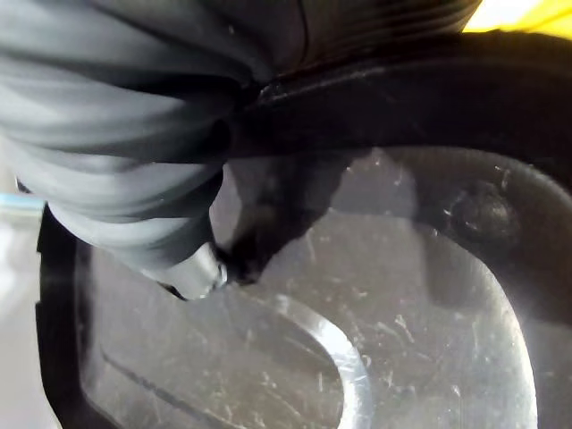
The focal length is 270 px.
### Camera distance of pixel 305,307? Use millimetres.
It's about 103 millimetres away.

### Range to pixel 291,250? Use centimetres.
Its depth is about 10.3 centimetres.

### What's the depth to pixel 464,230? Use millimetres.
Somewhere near 74 millimetres.

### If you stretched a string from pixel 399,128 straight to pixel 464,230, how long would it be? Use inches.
roughly 1.3 inches

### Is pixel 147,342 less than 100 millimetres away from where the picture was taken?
no

